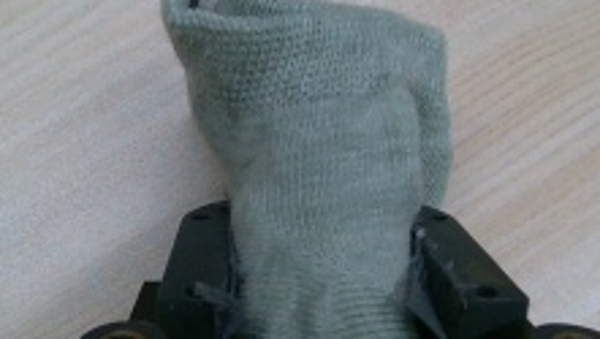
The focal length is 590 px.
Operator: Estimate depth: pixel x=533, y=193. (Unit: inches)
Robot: 5.0 in
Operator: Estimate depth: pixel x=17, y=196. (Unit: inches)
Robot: 4.5 in
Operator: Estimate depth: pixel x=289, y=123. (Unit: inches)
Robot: 3.7 in
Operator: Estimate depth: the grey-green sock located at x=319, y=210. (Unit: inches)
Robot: 3.6 in
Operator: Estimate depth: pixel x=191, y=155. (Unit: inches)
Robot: 4.8 in
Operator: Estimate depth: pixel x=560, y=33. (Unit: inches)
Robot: 5.6 in
